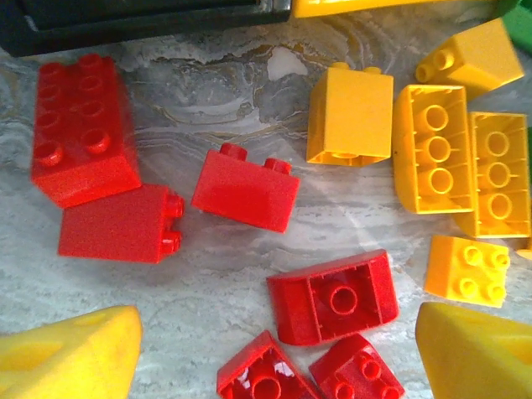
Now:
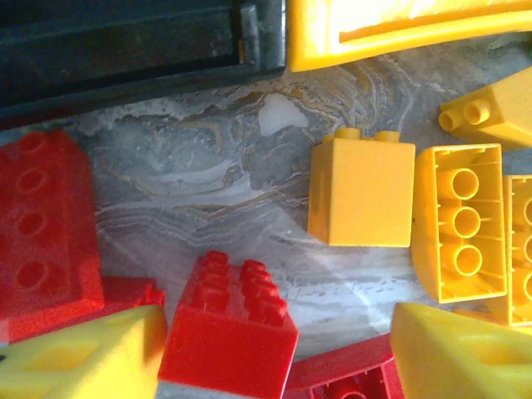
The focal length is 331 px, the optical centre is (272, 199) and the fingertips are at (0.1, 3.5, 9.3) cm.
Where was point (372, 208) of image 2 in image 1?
[359, 123]
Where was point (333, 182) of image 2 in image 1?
[328, 101]
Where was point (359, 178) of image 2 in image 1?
[349, 99]
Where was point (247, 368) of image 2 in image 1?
[259, 203]
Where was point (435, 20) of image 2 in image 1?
out of view
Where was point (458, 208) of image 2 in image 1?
[431, 137]
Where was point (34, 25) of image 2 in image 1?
out of view
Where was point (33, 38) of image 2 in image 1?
out of view
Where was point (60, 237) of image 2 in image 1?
[114, 118]
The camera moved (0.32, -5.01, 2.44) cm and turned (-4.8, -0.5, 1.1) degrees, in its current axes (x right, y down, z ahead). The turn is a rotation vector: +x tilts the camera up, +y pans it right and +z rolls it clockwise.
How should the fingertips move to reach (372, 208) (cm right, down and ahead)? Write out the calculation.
Same point in image 1: (359, 123)
Lens distortion: small
Corrected for the turn = (359, 123) rotated by (4.8, 0.5, -1.1) degrees = (362, 91)
Parallax in y = 91 − 208 = -117 px
Pixels from centre = 91 − 199 = -108 px
Depth = (focal length × move down − pixels from centre × move ahead) / parallax = (331 × (-5.01) − (-108) × 2.44) / (-117) = (-1658.31 − (-263.52)) / (-117) = -1394.79 / (-117) = 11.9 cm
Right of the camera = (x − centre x) × depth / focal length = (372 − 272) × 11.9 / 331 = 3.6 cm
Down from the camera = (y − centre y) × depth / focal length = (208 − 199) × 11.9 / 331 = 0.3 cm
From the fingertips = (right, down, depth) − fingertips = (3.6, 0.3, 11.9) − (0.1, 3.5, 9.3) = (3.5, -3.2, 2.6) cm
Is that point where the fingertips would close? no
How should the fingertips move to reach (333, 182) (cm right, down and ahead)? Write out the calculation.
Same point in image 1: (328, 101)
Lens distortion: small
Corrected for the turn = (328, 101) rotated by (4.8, 0.5, -1.1) degrees = (330, 69)
Parallax in y = 69 − 182 = -113 px
Pixels from centre = 69 − 199 = -130 px
Depth = (focal length × move down − pixels from centre × move ahead) / parallax = (331 × (-5.01) − (-130) × 2.44) / (-113) = (-1658.31 − (-317.2)) / (-113) = -1341.11 / (-113) = 11.9 cm
Right of the camera = (x − centre x) × depth / focal length = (333 − 272) × 11.9 / 331 = 2.2 cm
Down from the camera = (y − centre y) × depth / focal length = (182 − 199) × 11.9 / 331 = -0.6 cm
From the fingertips = (right, down, depth) − fingertips = (2.2, -0.6, 11.9) − (0.1, 3.5, 9.3) = (2.1, -4.1, 2.6) cm
Is that point where the fingertips would close? no
